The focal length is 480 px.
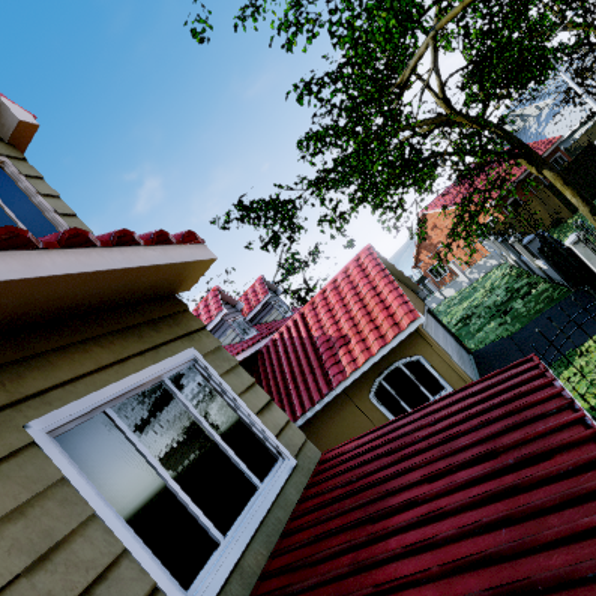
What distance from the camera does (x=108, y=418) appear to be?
117 inches

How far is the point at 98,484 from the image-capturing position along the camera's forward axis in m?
2.54

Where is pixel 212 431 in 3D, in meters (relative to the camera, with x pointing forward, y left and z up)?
(3.65, 0.68, -1.07)

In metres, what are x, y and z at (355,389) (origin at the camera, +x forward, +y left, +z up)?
(14.82, -1.71, -2.90)

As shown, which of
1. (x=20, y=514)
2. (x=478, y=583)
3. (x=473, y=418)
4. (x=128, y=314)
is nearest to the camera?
(x=478, y=583)

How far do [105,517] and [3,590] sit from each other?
24.5 inches

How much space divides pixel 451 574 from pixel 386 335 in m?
12.3

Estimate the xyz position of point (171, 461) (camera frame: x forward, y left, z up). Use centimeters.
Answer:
(311, 87, -113)

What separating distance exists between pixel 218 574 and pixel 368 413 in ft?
41.4

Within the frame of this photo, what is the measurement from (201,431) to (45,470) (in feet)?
4.66

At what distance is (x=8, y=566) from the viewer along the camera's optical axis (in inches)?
72.1

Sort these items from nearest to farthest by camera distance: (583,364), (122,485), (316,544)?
(122,485) < (316,544) < (583,364)

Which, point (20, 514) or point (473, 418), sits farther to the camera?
point (473, 418)

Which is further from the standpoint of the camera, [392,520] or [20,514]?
[392,520]

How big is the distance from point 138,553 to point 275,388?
46.7 ft

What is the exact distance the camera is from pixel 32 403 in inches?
101

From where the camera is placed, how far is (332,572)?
7.99 ft

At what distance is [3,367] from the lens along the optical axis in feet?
8.54

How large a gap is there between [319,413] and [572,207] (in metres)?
24.5

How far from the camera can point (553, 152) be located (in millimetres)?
42255

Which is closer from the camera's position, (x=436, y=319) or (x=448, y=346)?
(x=448, y=346)

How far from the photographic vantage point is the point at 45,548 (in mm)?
1999

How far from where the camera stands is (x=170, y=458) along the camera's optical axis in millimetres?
3121
